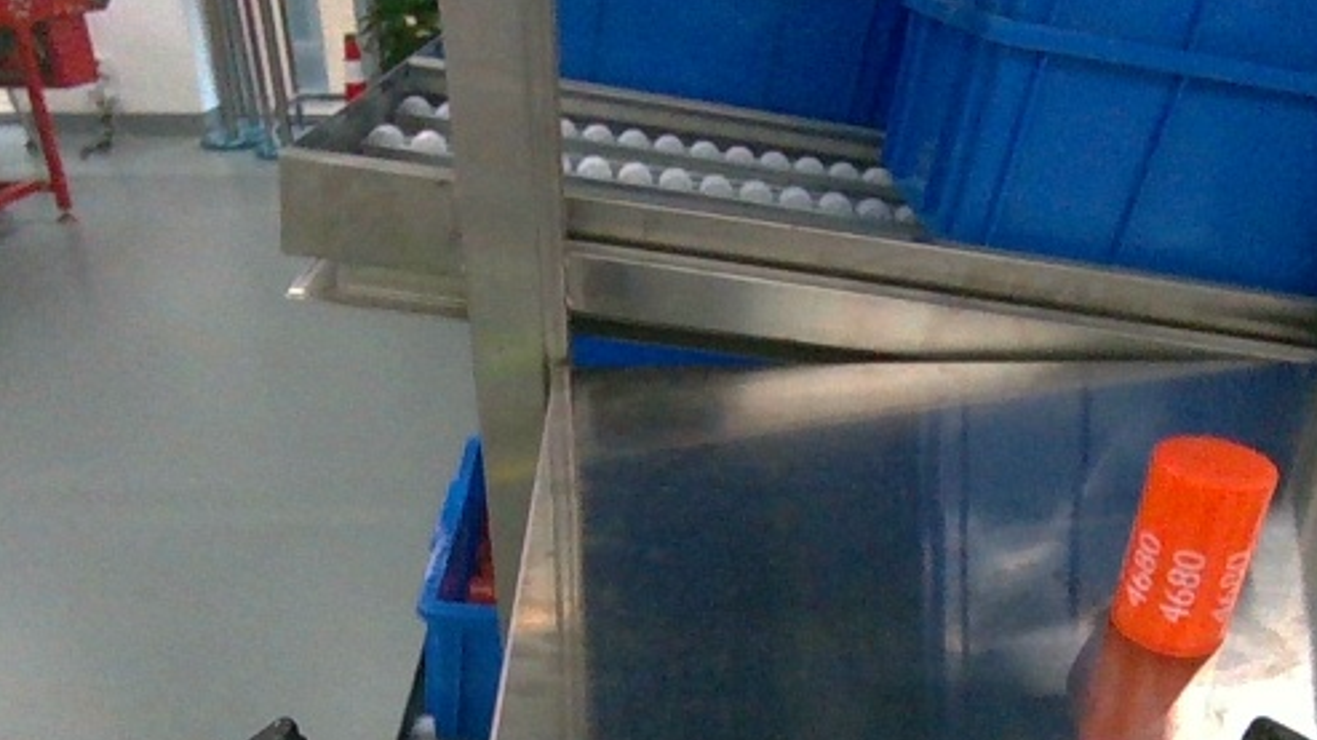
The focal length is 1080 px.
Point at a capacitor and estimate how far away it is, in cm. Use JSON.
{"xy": [1192, 548], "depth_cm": 42.8}
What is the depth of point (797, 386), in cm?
71.2
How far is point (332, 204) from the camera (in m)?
0.713
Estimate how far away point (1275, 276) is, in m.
0.821
